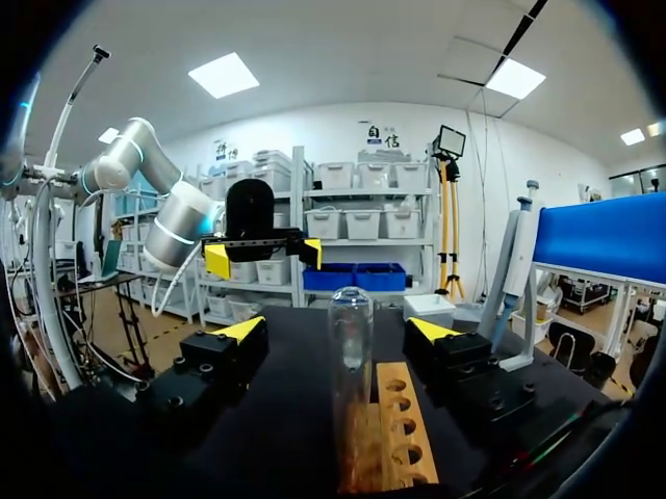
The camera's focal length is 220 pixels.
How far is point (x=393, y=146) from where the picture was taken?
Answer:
Around 2.26 m.
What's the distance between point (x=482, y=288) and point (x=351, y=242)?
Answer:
Around 1.73 m.
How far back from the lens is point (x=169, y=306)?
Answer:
Around 2.11 m.
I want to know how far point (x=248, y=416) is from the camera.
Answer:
Around 0.21 m.
